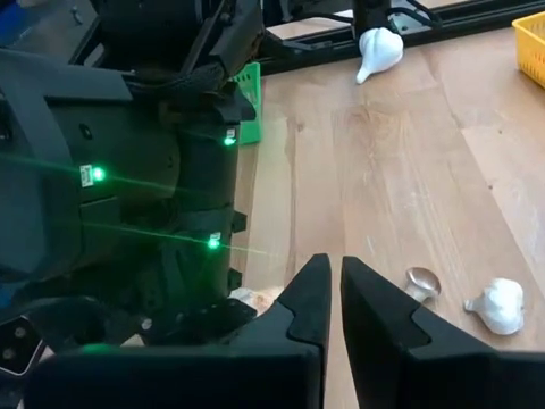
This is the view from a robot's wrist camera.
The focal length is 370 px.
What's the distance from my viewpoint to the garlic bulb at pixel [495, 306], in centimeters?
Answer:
About 23.2 cm
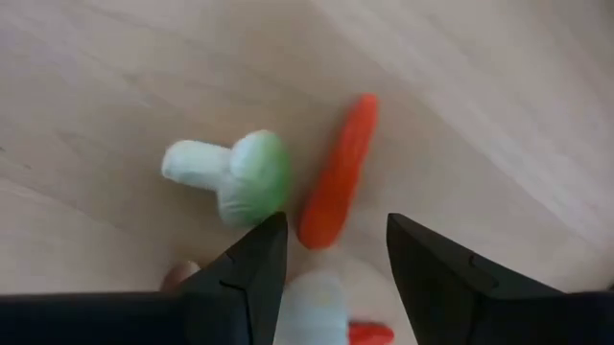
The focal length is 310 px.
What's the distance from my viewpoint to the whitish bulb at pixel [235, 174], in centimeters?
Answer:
About 9.1 cm
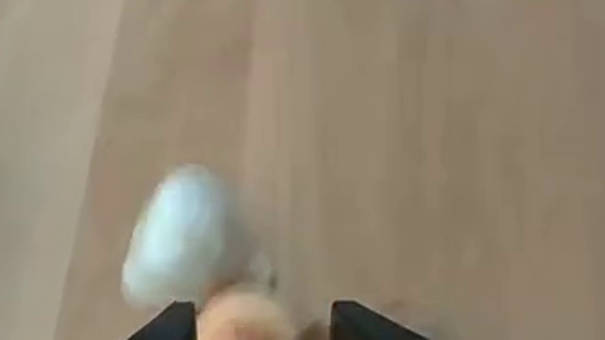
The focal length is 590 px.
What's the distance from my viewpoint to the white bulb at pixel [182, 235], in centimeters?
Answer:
About 13.5 cm
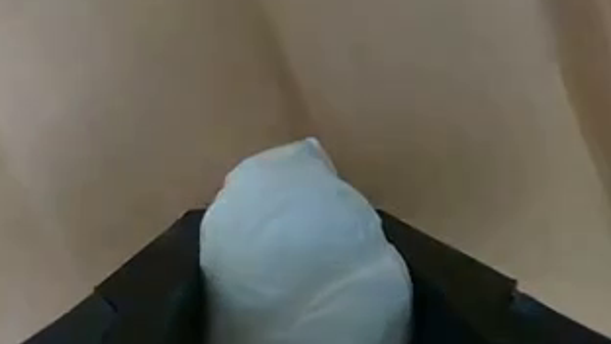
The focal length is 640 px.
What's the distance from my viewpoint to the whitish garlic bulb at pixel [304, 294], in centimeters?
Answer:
About 8.0 cm
